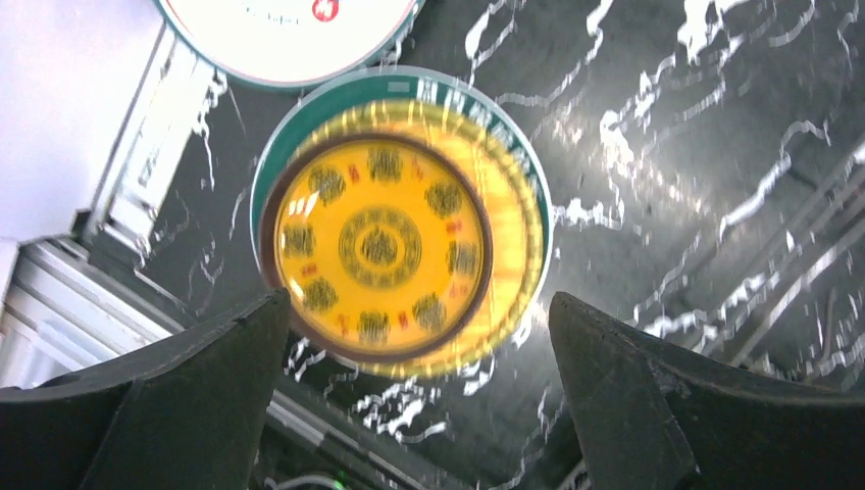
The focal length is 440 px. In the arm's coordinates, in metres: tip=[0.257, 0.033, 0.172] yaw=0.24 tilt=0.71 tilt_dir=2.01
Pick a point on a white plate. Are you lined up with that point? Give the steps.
White plate: pixel (285, 41)
Where the gripper would land if lowered vertically: (456, 238)
Gap right in the image ≈ -0.114 m
Gap up in the image ≈ 0.126 m
Image right, in the arm's axes = (cos(yaw), sin(yaw)) = (cos(0.24), sin(0.24)) = (0.971, 0.238)
Image up, in the arm's axes = (-sin(yaw), cos(yaw)) = (-0.238, 0.971)
Move = gap right × image right + gap up × image up = -0.114 × (0.971, 0.238) + 0.126 × (-0.238, 0.971) = (-0.141, 0.095) m
Goal = tip + move = (0.257, 0.033) + (-0.141, 0.095) = (0.116, 0.128) m
Length of the move = √((-0.141)² + 0.095²) = 0.170 m
Lined up (within 0.02 m)? 0.170 ≥ 0.02, so no
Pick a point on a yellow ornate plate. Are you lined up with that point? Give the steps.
Yellow ornate plate: pixel (382, 245)
Where the gripper would land if lowered vertically: (456, 238)
Gap right in the image ≈ -0.049 m
Gap up in the image ≈ -0.006 m
Image right, in the arm's axes = (cos(yaw), sin(yaw)) = (cos(0.24), sin(0.24)) = (0.971, 0.238)
Image up, in the arm's axes = (-sin(yaw), cos(yaw)) = (-0.238, 0.971)
Move = gap right × image right + gap up × image up = -0.049 × (0.971, 0.238) + (-0.006) × (-0.238, 0.971) = (-0.046, -0.017) m
Goal = tip + move = (0.257, 0.033) + (-0.046, -0.017) = (0.211, 0.016) m
Length of the move = √((-0.046)² + (-0.017)²) = 0.049 m
Lined up (within 0.02 m)? 0.049 ≥ 0.02, so no
